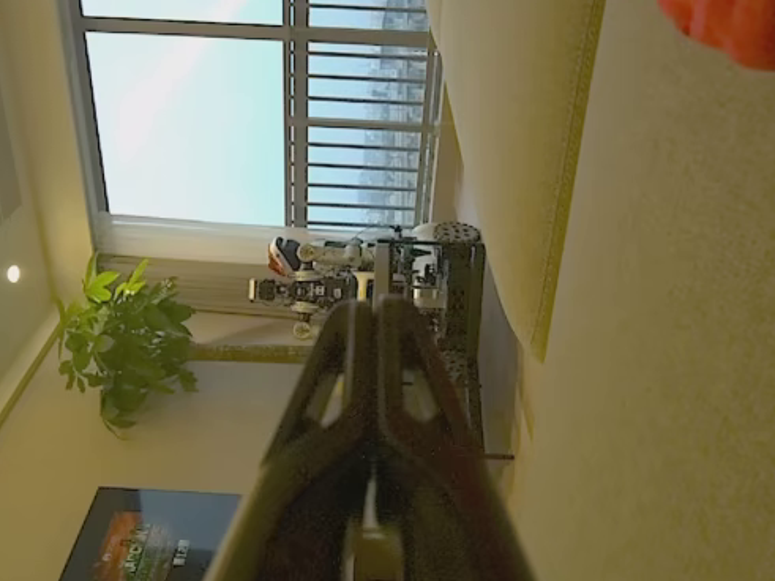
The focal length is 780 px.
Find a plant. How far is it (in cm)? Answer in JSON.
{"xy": [128, 344], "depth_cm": 381.5}
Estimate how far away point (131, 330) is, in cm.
381.4
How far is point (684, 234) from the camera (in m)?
0.268
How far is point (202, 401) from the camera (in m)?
3.909
